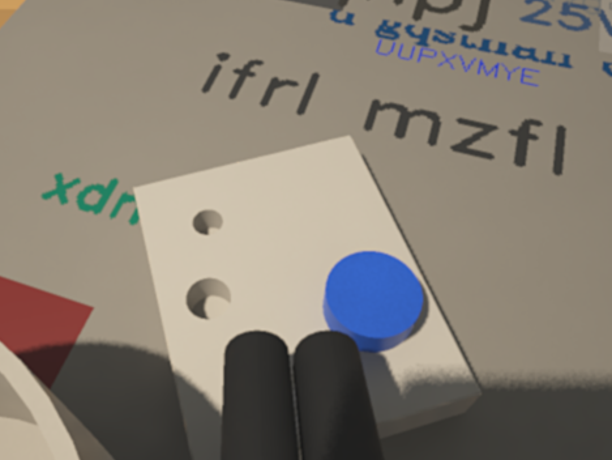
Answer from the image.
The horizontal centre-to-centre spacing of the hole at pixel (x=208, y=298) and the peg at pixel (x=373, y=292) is 0.039 m.
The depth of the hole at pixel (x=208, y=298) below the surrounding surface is 0.010 m.
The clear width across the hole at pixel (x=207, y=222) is 0.008 m.
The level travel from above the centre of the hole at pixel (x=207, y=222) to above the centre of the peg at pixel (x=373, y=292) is 0.048 m.
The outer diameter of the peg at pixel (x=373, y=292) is 0.022 m.
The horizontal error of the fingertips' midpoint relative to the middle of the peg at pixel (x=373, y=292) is 0.029 m.
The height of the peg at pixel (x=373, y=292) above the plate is 0.009 m.
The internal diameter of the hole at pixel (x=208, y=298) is 0.011 m.
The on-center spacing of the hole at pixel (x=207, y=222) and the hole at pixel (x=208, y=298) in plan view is 0.023 m.
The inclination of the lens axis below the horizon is 57°.
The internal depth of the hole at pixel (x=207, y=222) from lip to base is 0.009 m.
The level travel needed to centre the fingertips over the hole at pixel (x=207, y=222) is 0.050 m.
